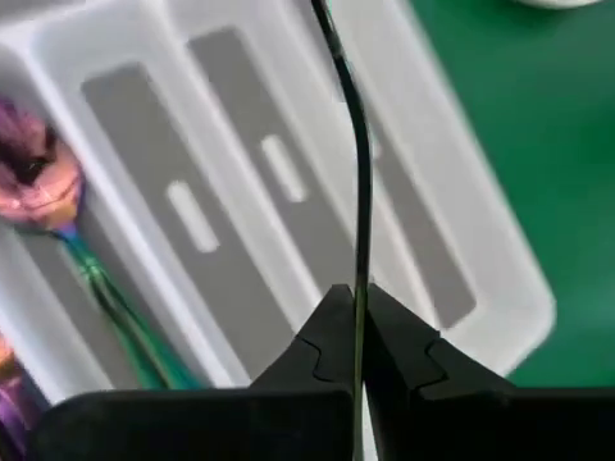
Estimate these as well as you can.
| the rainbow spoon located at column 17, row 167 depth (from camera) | 18.8 centimetres |
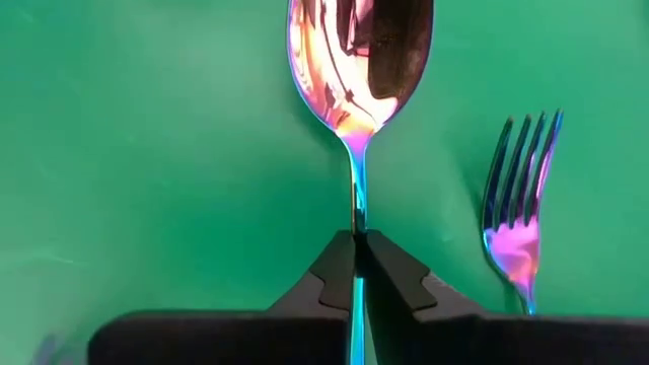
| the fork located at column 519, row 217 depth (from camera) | 12.4 centimetres |
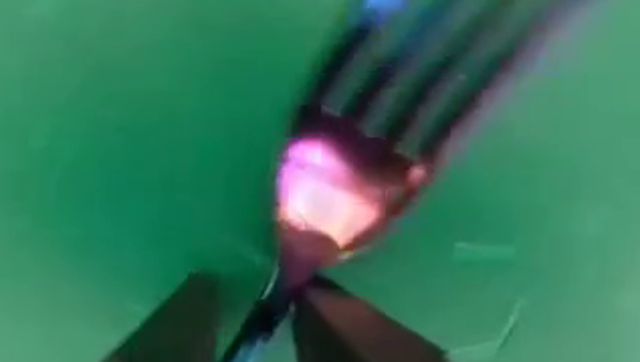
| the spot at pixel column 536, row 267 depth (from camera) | 10.4 centimetres |
